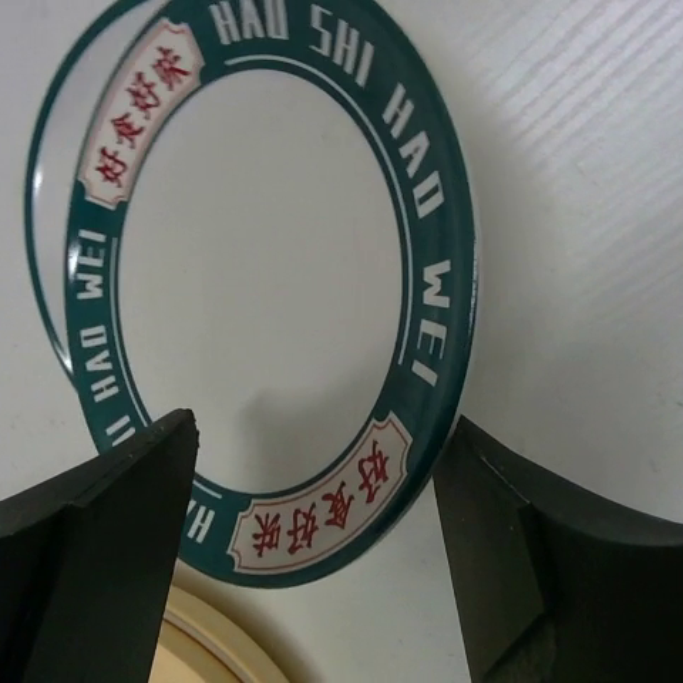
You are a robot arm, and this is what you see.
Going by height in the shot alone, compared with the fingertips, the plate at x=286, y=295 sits higher.
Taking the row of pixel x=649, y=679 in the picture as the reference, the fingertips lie above it.
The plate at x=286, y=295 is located 2 inches from the end effector's fingertips.
